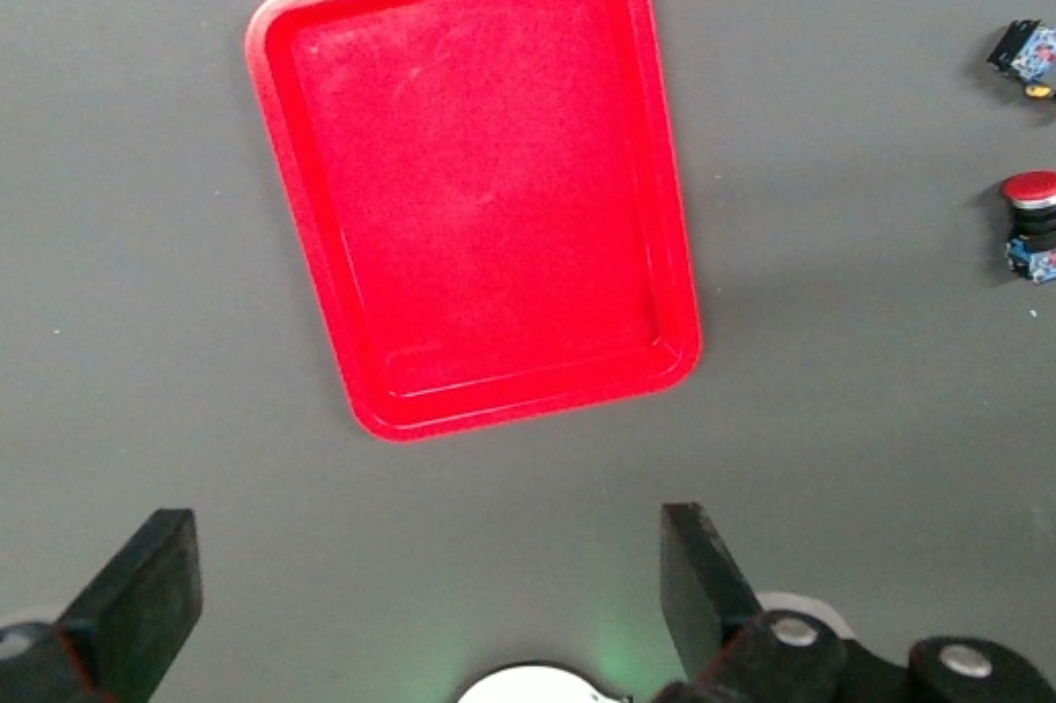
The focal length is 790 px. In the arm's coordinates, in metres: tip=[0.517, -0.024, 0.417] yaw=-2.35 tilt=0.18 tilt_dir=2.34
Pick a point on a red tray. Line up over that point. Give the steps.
Red tray: pixel (476, 168)
Spot straight below the gripper: (469, 190)
Gap right in the image ≈ 0.006 m
Gap up in the image ≈ 0.016 m
Image right, in the arm's axes = (cos(yaw), sin(yaw)) = (cos(-2.35), sin(-2.35)) = (-0.703, -0.711)
Image up, in the arm's axes = (-sin(yaw), cos(yaw)) = (0.711, -0.703)
Move = gap right * image right + gap up * image up = 0.006 * (-0.703, -0.711) + 0.016 * (0.711, -0.703) = (0.007, -0.016) m
Goal = tip + move = (0.517, -0.024) + (0.007, -0.016) = (0.524, -0.040) m
Length of the move = sqrt(0.007^2 + (-0.016)^2) = 0.017 m
Lined up already (within 0.02 m)? 0.017 < 0.02, so yes
